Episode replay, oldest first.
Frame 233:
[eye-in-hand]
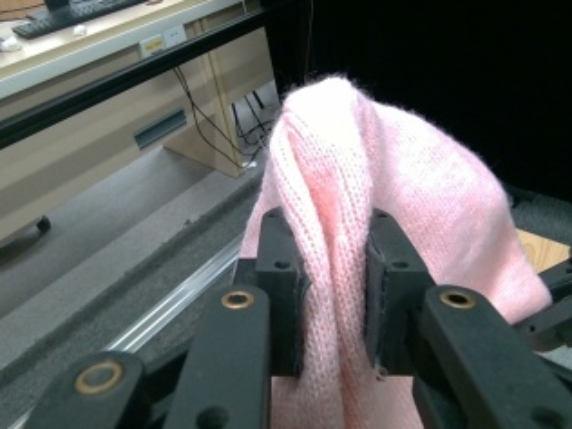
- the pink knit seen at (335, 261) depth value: 4 inches.
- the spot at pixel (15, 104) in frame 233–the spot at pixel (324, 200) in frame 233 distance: 47 inches.
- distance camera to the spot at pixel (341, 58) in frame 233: 54 inches.
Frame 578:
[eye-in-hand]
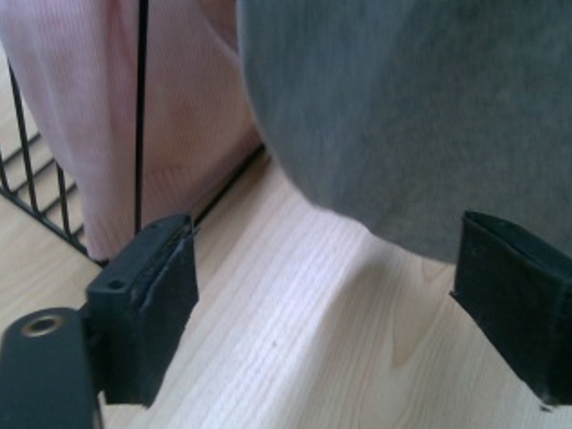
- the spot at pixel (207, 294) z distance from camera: 9 inches.
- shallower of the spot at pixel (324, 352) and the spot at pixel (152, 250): The spot at pixel (152, 250).
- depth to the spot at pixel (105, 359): 3 inches.
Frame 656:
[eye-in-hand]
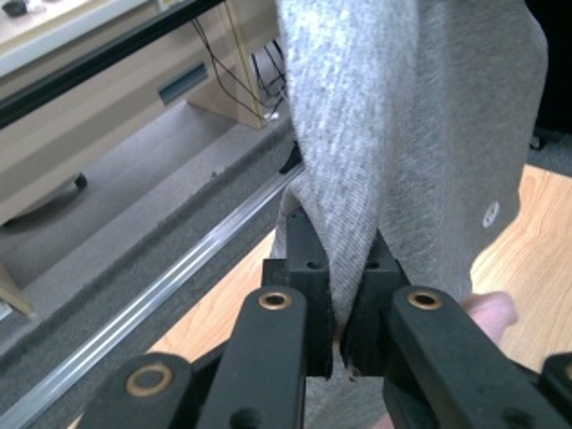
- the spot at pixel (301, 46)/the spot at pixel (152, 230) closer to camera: The spot at pixel (301, 46).
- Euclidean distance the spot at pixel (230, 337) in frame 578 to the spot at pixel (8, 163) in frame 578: 9 inches.
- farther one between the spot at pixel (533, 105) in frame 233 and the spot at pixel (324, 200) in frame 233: The spot at pixel (533, 105) in frame 233.
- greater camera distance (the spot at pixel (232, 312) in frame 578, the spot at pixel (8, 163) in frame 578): The spot at pixel (8, 163) in frame 578.
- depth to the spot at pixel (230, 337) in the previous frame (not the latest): 9 inches.
